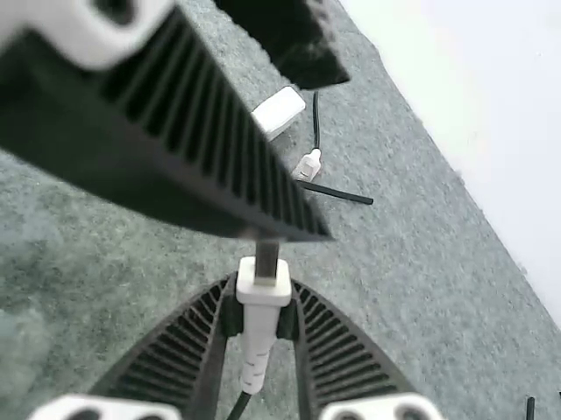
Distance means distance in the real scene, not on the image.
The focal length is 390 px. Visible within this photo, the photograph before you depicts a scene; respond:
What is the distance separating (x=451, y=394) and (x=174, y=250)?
0.217 metres

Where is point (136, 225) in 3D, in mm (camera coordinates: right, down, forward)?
(-78, 7, 203)

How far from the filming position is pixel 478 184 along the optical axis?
1.456 ft

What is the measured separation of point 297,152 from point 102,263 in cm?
17.0

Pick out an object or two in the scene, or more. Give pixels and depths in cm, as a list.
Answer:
- white two-prong plug [262,285]: 10.8 cm

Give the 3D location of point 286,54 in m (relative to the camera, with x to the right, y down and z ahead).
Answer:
(-0.001, -0.037, 0.095)

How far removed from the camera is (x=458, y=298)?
34.1 cm

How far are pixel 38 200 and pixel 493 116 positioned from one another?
41.8 centimetres

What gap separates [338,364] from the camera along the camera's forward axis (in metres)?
0.085

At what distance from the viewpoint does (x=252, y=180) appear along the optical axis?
6.1 cm

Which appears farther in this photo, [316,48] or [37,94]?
[316,48]

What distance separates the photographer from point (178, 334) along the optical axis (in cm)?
9.3

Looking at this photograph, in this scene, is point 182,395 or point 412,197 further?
point 412,197

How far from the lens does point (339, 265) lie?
0.275 m

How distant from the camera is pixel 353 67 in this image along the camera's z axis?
1.429 ft

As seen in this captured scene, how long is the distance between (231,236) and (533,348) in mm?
409

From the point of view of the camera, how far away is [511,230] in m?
0.431

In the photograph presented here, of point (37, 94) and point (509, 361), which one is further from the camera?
point (509, 361)
